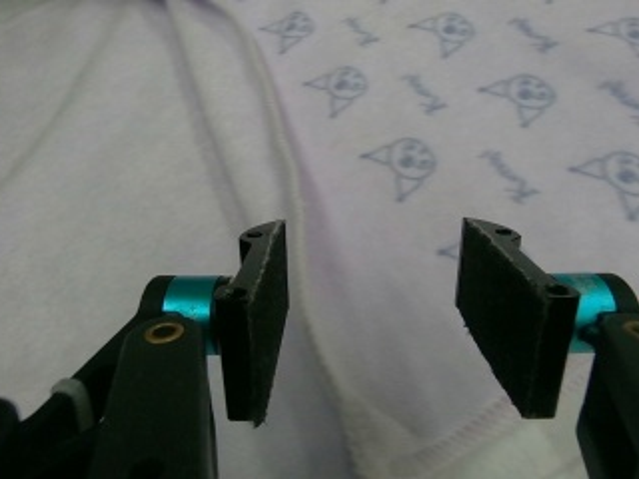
<question>I need to know which is nearer the camera, the point at x=386, y=210 or the point at x=122, y=24.</question>
<answer>point at x=386, y=210</answer>
<question>I need to know which is nearer the camera, the point at x=538, y=320 or the point at x=428, y=150.</question>
<answer>point at x=538, y=320</answer>
<question>Let me know the depth of the point at x=378, y=222. (in metres) Leave out the unit.</question>
<answer>0.170</answer>
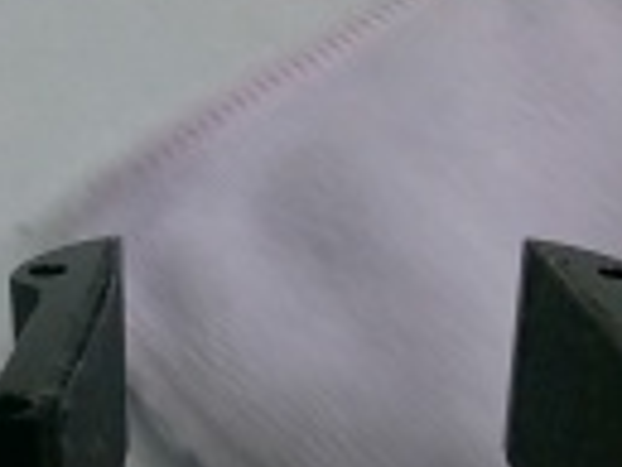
<question>I need to know which is nearer the camera, the point at x=12, y=214 or the point at x=571, y=26.</question>
<answer>point at x=12, y=214</answer>
<question>I need to know which is nearer the camera, the point at x=55, y=180 or the point at x=65, y=421.</question>
<answer>point at x=65, y=421</answer>
<question>Let me know the depth of the point at x=147, y=450. (in metres) Leave out the unit.</question>
<answer>0.136</answer>
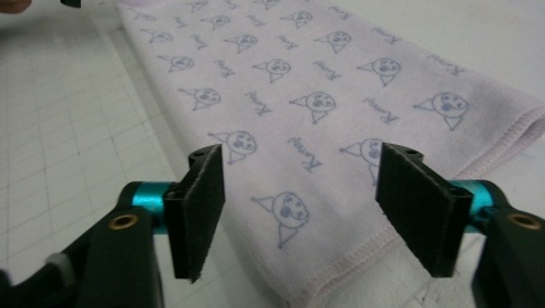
<question>I need to know which is nearer the camera, the point at x=444, y=44 or the point at x=449, y=188.</question>
<answer>point at x=449, y=188</answer>
<question>I need to know which is nearer the camera, the point at x=310, y=268 or the point at x=401, y=193.</question>
<answer>point at x=401, y=193</answer>
<question>Let me know the depth of the point at x=445, y=189. (in metres) Leave out the unit.</question>
<answer>0.071</answer>
